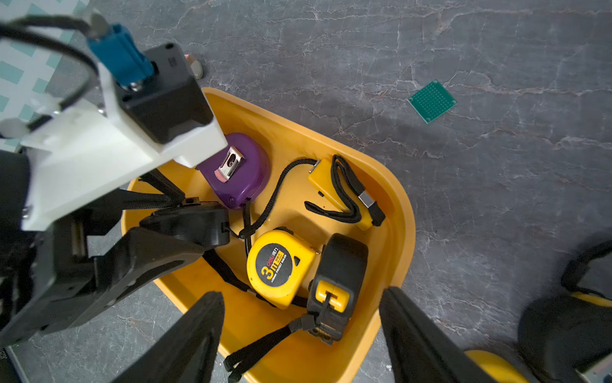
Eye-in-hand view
- the black-and-yellow tape measure at 337,281 z-depth (millimeters): 145
- viewer distance to the purple tape measure at 237,172 (millimeters): 222
- the black-and-yellow tape measure at 337,281 / the small green board at 432,101 distance (millimeters): 176
- sensor-to-small green board at 432,101 distance (millimeters): 201
- viewer distance to the shallow yellow-orange tub at 403,205 (millimeters): 138
- distance from camera to point 156,13 (millimeters): 360
- which nearer the black tape measure at 189,221 or point 47,56: black tape measure at 189,221
